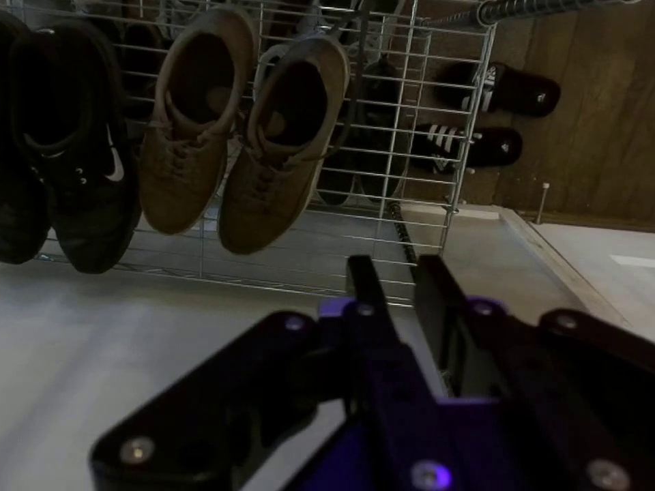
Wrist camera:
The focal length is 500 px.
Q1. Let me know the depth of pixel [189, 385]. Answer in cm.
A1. 9.8 cm

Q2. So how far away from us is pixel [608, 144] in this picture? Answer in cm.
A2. 121.4 cm

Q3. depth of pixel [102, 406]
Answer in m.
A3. 0.504 m

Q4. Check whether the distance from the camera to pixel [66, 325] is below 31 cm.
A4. no

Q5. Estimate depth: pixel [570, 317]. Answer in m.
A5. 0.124 m

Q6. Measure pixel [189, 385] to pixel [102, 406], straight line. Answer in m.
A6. 0.474 m

